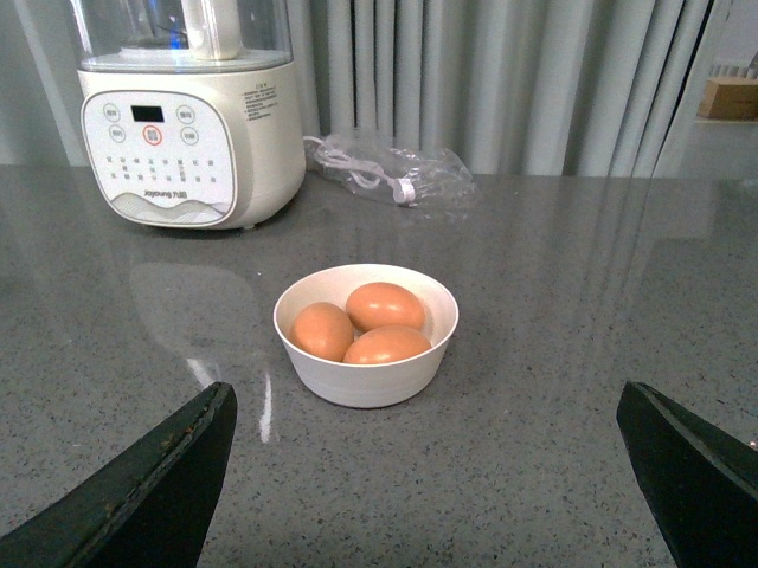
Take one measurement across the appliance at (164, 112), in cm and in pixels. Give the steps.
True size ~ 21.1 cm
Edges: (82, 120), (297, 101)
Size in the image = sqrt((297 - 82)**2 + (120 - 101)**2) = 216 px
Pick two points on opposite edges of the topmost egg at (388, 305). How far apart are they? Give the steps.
True size ~ 5.4 cm
Edges: (346, 308), (422, 304)
Size in the image = sqrt((422 - 346)**2 + (308 - 304)**2) = 76 px
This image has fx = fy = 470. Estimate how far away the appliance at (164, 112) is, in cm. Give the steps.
Depth = focal length * true size / size in the image = 470 * 21.1 / 216 = 45.9 cm
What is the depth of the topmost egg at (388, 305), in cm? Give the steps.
Depth = focal length * true size / size in the image = 470 * 5.4 / 76 = 33.4 cm
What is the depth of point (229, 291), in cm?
41.7
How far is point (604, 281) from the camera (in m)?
0.434
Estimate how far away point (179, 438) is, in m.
0.079
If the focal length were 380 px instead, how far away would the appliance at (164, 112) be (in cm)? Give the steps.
Depth = focal length * true size / size in the image = 380 * 21.1 / 216 = 37.1 cm
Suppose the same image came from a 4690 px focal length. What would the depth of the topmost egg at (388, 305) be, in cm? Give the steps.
Depth = focal length * true size / size in the image = 4690 * 5.4 / 76 = 333.2 cm
